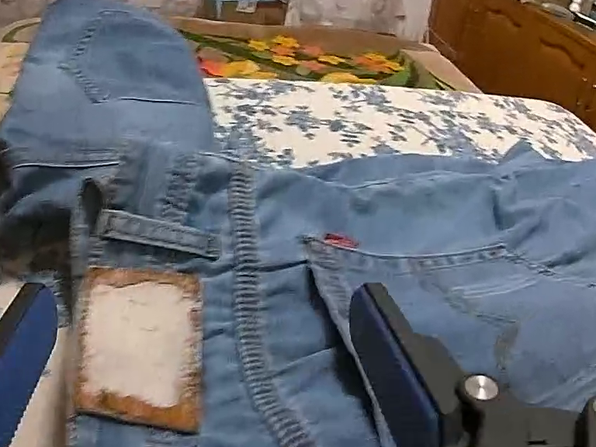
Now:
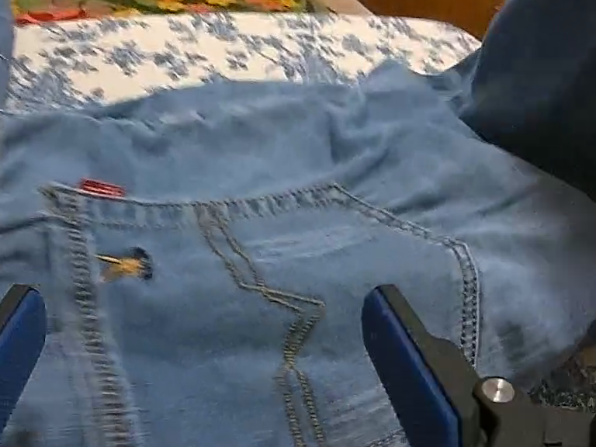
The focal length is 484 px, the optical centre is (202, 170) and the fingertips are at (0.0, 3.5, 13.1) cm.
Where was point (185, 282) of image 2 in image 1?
[416, 313]
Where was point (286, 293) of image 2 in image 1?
[491, 315]
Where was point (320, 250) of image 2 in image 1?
[505, 290]
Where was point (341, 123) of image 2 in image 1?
[502, 199]
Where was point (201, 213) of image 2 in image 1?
[412, 264]
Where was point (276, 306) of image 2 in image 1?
[486, 323]
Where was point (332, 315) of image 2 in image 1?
[524, 329]
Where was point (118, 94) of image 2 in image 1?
[306, 155]
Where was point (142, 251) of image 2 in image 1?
[381, 290]
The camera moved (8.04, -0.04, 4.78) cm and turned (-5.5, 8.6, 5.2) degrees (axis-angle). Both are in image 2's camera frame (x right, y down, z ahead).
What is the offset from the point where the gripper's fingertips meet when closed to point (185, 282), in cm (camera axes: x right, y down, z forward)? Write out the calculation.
Match in image 1: (416, 313)
Lens distortion: too large to triangulate
Depth by eye ≈ 17.5 cm
Right of the camera = (x - centre x) · depth / focal length = (185 - 202) · 17.5 / 484 = -0.6 cm
Down from the camera = (y - centre y) · depth / focal length = (282 - 170) · 17.5 / 484 = 4.0 cm
From the fingertips = (right, down, depth) - fingertips = (-0.6, 4.0, 17.5) - (0.0, 3.5, 13.1) = (-0.6, 0.5, 4.4) cm
Would closing now pinch that exact spot? no
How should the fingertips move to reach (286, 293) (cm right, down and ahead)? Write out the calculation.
Match in image 1: (491, 315)
Lens distortion: too large to triangulate
Depth by eye ≈ 17.9 cm
Right of the camera ≈ 3.2 cm
Down from the camera ≈ 4.7 cm
From the fingertips = (right, down, depth) - fingertips = (3.2, 4.7, 17.9) - (0.0, 3.5, 13.1) = (3.2, 1.2, 4.8) cm
Would closing now pinch that exact spot? no
